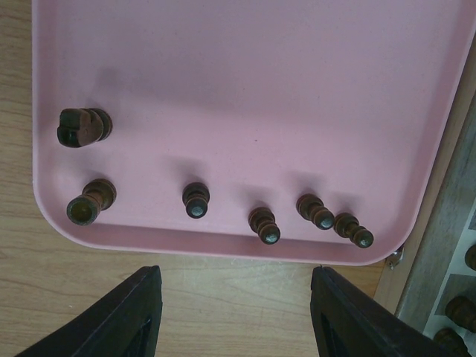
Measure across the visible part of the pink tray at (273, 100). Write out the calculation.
Real size ≈ 22.1 cm
Opposite edges: (33, 132), (442, 132)
Size in the image = 442 - 33 = 409 px
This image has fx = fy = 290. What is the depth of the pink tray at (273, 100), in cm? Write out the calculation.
Distance from the camera = focal length · real size / size in the image = 290 · 22.1 / 409 = 15.7 cm
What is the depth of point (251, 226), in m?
0.174
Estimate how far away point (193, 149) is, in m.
0.164
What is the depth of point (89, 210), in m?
0.133
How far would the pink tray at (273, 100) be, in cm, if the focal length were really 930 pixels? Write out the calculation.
Distance from the camera = focal length · real size / size in the image = 930 · 22.1 / 409 = 50.3 cm
